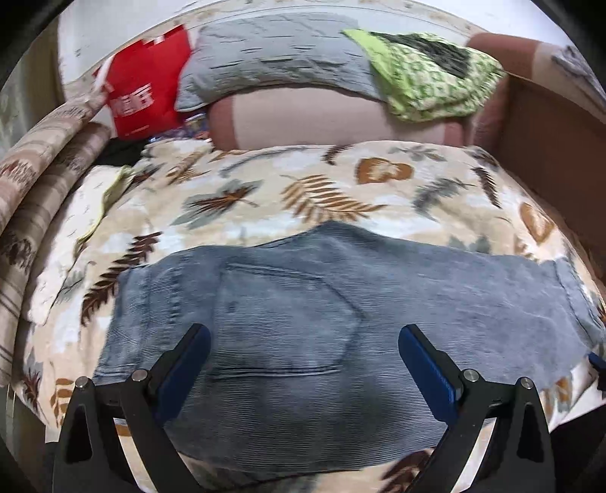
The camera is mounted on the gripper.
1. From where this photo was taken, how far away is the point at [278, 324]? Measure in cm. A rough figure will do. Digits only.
18
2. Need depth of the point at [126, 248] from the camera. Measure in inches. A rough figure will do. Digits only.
11
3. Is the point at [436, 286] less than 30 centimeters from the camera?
Yes
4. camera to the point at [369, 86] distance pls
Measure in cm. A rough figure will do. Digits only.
47
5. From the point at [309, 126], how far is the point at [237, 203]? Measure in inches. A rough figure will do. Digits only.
14
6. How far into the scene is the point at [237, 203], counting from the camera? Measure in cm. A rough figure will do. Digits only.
35
